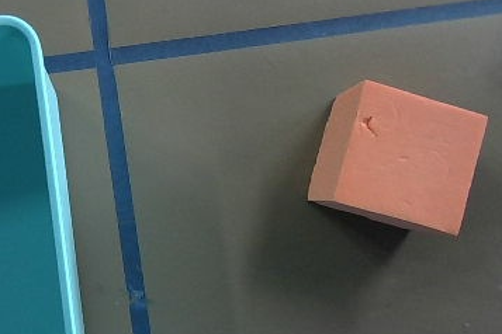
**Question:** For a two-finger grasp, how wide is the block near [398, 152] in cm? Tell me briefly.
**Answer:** I'd put it at 7.6 cm.

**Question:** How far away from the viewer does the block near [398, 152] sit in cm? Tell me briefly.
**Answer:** Its depth is about 31.3 cm.

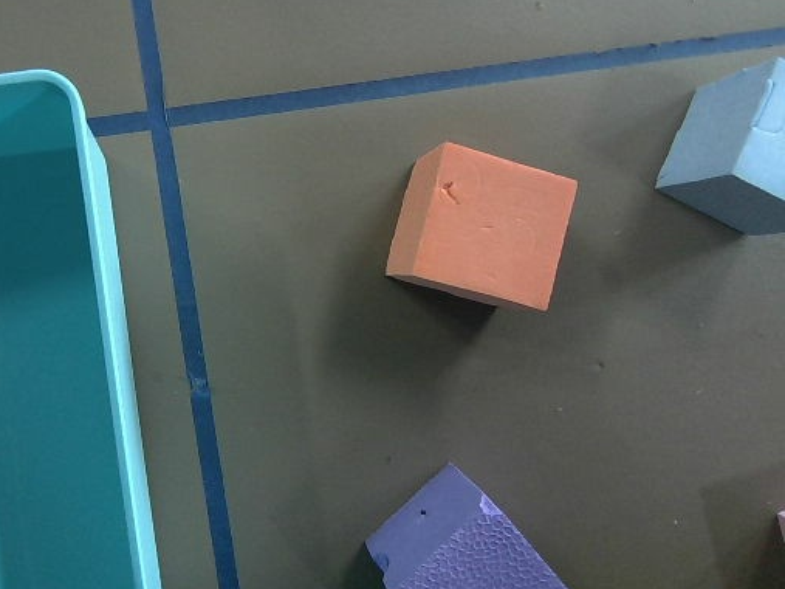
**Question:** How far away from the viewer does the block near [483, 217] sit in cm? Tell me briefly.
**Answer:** Its depth is about 31.5 cm.

